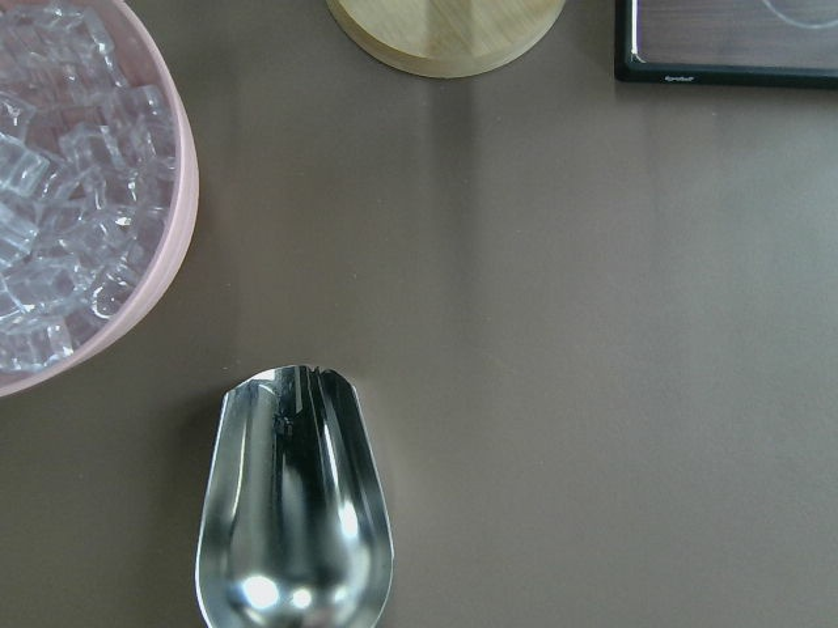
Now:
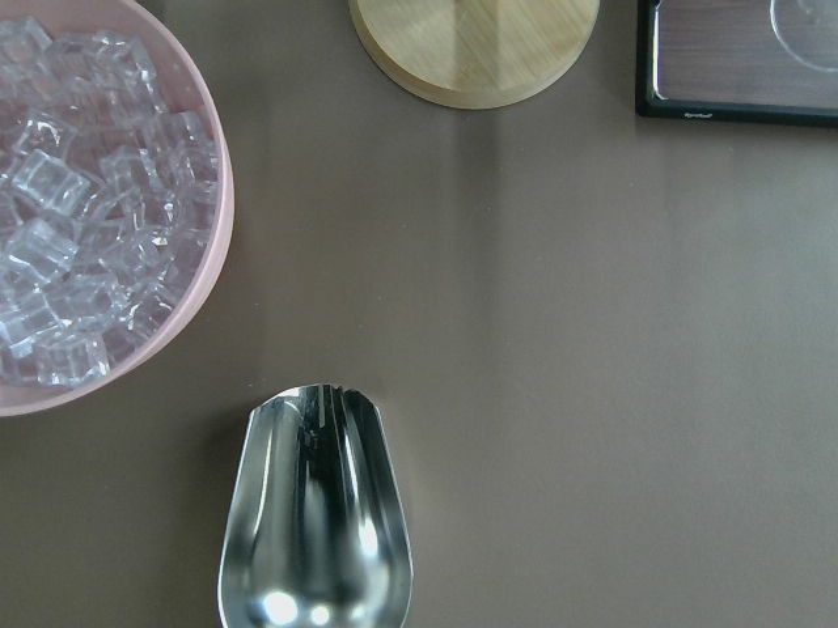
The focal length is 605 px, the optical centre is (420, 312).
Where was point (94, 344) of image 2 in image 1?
[57, 328]
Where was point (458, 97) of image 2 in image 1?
[431, 65]
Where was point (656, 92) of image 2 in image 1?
[636, 55]
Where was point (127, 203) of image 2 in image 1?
[88, 182]
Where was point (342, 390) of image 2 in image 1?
[319, 371]
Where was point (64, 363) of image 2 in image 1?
[24, 348]
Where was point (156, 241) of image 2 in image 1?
[120, 221]
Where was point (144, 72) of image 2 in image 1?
[101, 45]
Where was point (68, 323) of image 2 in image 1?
[31, 308]
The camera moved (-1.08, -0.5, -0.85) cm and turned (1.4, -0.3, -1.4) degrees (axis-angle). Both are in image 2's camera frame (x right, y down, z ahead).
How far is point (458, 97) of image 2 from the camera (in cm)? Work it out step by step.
Same point in image 1: (431, 65)
Lens distortion: small
Corrected for the turn = (431, 65) rotated by (-1.4, 0.3, 1.4) degrees = (440, 82)
Disparity in x = 440 - 458 = -18 px
Pixels from centre = 440 - 420 = 20 px
Depth = (focal length * move right - pixels from centre * move ahead) / disparity = (605 * (-1.08) - 20 * (-0.85)) / (-18) = (-653.4 - (-17)) / (-18) = -636.4 / (-18) = 35.4 cm
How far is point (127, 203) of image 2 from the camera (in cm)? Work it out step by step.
Same point in image 1: (88, 182)
Lens distortion: small
Corrected for the turn = (88, 182) rotated by (-1.4, 0.3, 1.4) degrees = (97, 190)
Disparity in x = 97 - 127 = -30 px
Pixels from centre = 97 - 420 = -323 px
Depth = (focal length * move right - pixels from centre * move ahead) / disparity = (605 * (-1.08) - (-323) * (-0.85)) / (-30) = (-653.4 - 274.55) / (-30) = -927.95 / (-30) = 30.9 cm
